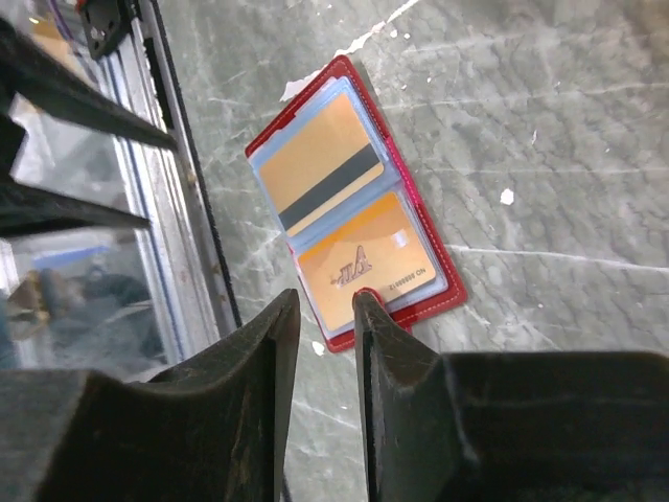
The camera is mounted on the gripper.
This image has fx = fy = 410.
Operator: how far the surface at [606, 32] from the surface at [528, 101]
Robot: roughly 39 mm
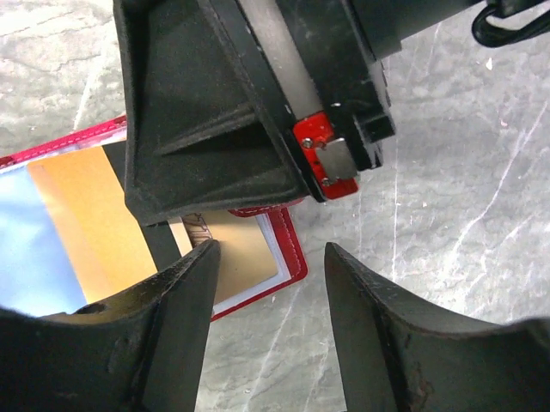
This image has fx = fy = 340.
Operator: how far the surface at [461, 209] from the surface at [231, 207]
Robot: roughly 161 mm
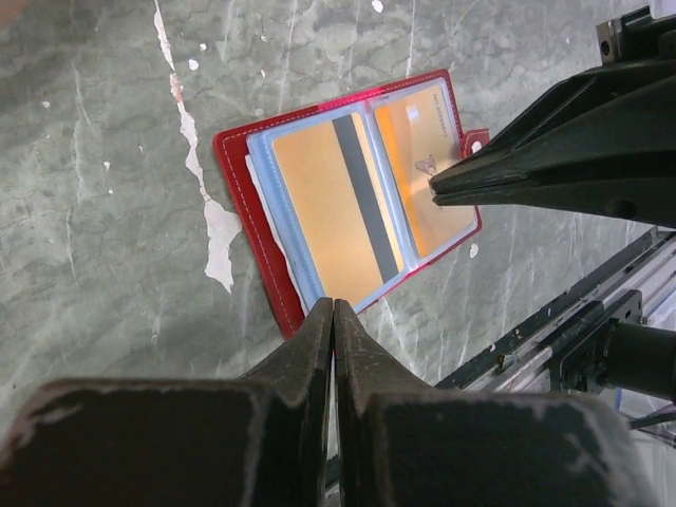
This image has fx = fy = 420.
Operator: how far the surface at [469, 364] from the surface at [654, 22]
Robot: roughly 229 mm
